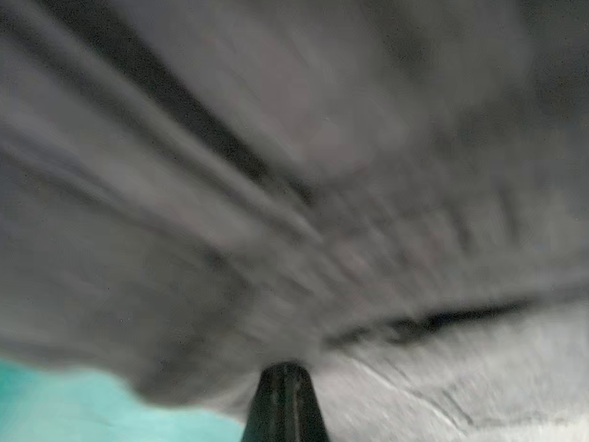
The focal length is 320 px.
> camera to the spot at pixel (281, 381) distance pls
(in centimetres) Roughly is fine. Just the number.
9
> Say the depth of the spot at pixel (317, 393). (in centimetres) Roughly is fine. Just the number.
11
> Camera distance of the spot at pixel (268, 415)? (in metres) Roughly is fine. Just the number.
0.08
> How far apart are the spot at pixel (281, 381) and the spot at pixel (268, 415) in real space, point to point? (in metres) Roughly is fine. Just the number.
0.01
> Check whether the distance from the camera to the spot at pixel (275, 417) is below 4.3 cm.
no
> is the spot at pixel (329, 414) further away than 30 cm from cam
no
